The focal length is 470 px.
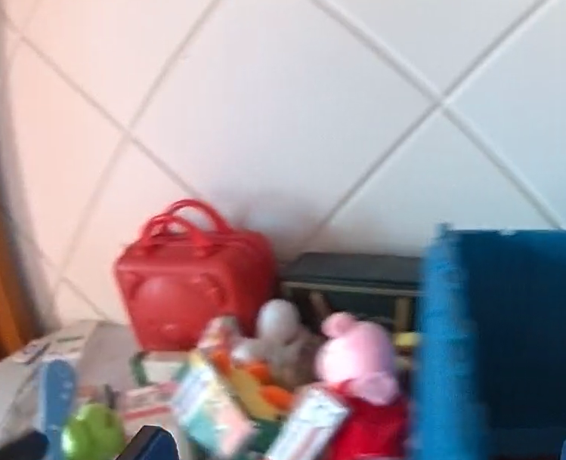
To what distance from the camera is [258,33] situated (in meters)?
0.76

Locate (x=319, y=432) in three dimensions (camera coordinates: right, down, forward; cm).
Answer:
(3.3, 20.7, 44.7)

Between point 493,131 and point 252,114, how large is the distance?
410 millimetres

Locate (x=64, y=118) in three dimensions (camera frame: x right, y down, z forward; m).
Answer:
(-0.485, -0.253, 0.926)

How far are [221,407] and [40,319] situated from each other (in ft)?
2.85

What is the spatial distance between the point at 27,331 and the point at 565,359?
118.9 cm

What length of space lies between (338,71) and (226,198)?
30.9cm

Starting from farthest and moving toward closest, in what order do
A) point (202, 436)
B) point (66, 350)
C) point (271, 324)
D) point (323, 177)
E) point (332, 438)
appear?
point (66, 350) > point (323, 177) > point (271, 324) > point (202, 436) > point (332, 438)

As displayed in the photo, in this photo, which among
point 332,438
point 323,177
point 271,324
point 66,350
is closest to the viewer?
point 332,438

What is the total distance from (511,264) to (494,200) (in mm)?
265

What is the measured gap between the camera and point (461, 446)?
190 mm

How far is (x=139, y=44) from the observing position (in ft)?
2.72

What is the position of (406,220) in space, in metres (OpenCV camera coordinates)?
(0.211, -0.017, 0.786)

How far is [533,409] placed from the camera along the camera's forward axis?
526mm

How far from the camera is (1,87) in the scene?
0.95 metres

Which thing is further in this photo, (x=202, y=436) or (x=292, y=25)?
(x=292, y=25)

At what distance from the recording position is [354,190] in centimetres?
79.8

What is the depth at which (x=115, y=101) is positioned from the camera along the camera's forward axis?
2.883 ft

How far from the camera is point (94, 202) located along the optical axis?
3.168 feet

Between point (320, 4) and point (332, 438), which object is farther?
point (320, 4)

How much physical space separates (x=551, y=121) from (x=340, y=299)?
454 mm

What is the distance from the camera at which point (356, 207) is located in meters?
0.81

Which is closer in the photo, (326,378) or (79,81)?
(326,378)
